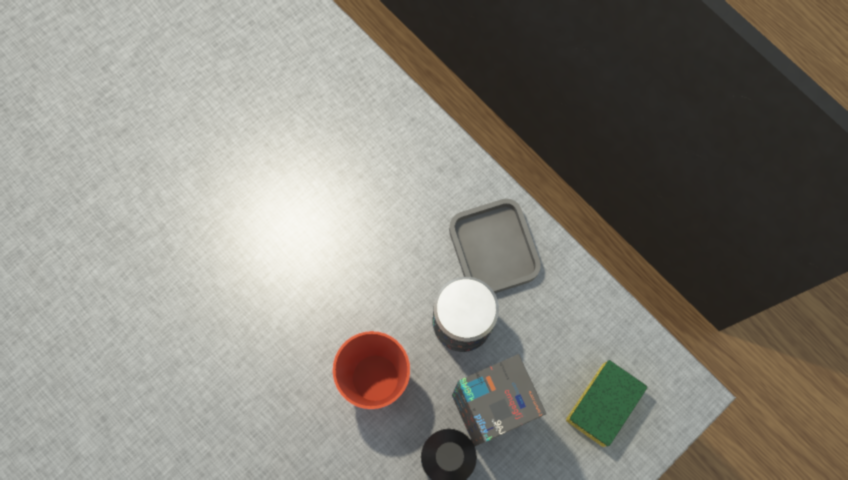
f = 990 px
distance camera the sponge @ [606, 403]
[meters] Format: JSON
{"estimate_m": 1.17}

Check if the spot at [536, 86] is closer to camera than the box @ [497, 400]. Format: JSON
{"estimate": false}

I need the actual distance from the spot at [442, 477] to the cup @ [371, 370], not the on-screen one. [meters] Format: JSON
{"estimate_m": 0.18}

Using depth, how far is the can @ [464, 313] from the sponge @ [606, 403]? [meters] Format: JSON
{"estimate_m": 0.21}

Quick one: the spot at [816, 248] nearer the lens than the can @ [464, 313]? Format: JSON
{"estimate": false}

